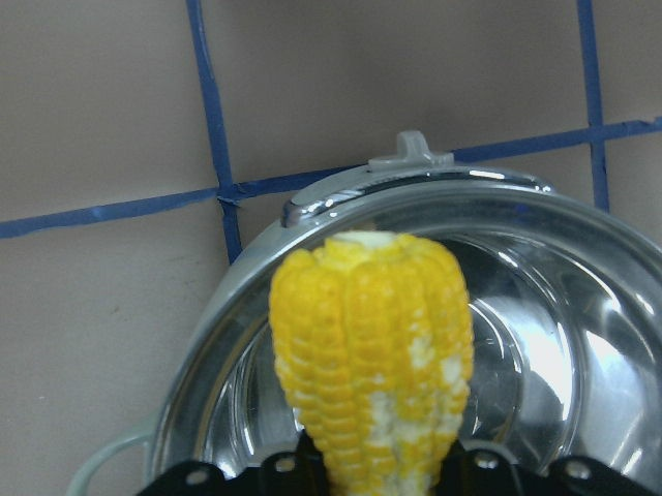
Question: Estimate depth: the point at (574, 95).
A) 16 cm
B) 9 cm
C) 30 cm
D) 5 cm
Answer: C) 30 cm

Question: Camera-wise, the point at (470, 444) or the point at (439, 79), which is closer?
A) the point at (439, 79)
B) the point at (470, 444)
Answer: B) the point at (470, 444)

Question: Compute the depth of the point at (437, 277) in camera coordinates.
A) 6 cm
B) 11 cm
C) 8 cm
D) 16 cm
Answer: B) 11 cm

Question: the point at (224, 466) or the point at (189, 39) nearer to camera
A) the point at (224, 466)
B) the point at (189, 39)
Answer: A) the point at (224, 466)

